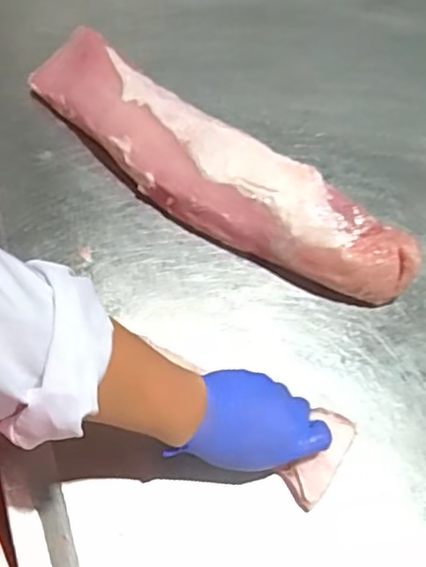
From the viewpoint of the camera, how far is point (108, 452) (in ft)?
1.752

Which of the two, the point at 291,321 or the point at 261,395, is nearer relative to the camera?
the point at 261,395

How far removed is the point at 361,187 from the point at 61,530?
0.479 metres

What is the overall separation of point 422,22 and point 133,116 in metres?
0.421

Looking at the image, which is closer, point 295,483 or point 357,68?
point 295,483

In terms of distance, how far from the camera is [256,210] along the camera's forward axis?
2.060 feet

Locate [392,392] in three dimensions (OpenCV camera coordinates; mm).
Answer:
(171, 108, 616)

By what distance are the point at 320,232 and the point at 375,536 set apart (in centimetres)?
28.7

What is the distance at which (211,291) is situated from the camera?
0.640 meters

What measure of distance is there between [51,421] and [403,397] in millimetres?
388

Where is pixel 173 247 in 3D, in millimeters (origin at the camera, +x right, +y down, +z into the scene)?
(-44, -36, 656)

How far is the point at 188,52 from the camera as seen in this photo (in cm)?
79.7

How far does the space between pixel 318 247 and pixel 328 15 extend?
380mm

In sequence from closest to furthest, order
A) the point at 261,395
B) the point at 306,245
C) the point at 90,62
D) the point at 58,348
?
the point at 58,348
the point at 261,395
the point at 306,245
the point at 90,62

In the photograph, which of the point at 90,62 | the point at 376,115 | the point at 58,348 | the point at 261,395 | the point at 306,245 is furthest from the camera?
the point at 376,115

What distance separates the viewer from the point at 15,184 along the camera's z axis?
66.2 cm

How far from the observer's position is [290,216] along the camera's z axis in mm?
622

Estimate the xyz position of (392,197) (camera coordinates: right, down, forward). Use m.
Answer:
(0.194, -0.091, 0.725)

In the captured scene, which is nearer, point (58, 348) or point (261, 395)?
point (58, 348)

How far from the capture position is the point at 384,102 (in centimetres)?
78.1

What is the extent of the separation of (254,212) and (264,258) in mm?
53

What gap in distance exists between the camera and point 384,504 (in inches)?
22.54

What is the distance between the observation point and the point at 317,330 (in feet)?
2.082
